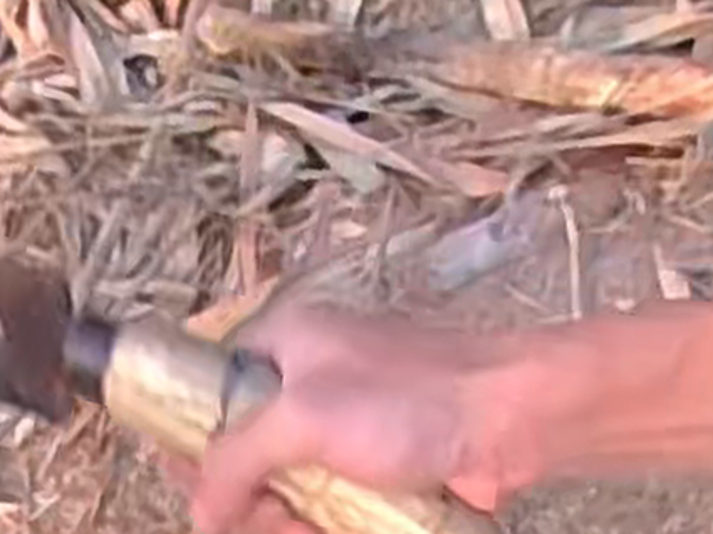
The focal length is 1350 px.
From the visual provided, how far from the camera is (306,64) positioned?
1201 millimetres

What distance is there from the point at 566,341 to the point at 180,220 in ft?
2.464

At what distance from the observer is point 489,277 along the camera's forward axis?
885 millimetres

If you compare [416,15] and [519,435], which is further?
[416,15]

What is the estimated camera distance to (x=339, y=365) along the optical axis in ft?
1.397

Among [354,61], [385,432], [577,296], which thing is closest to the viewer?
[385,432]

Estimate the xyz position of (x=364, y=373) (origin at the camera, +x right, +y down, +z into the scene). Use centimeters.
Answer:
(0.3, 3.3, 42.2)

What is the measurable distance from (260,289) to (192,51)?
1.029ft

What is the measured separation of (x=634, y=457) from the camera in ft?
1.418

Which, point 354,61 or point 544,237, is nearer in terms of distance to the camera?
point 544,237

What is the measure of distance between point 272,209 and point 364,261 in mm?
109

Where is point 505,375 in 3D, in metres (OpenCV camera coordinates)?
(0.045, 0.033, 0.415)

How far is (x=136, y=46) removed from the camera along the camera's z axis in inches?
52.46

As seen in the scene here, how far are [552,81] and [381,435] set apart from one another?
0.679m

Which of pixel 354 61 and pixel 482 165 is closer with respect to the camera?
pixel 482 165

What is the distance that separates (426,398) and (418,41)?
0.736 m

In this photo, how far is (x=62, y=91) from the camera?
1326 millimetres

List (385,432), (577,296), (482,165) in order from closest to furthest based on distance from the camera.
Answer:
1. (385,432)
2. (577,296)
3. (482,165)

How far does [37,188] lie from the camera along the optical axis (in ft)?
3.998

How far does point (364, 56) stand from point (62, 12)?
0.398m

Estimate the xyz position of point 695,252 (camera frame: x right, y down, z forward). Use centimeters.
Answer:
(20.9, -0.8, 86.9)

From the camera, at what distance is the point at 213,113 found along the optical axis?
46.75 inches

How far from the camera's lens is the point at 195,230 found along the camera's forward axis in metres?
1.127
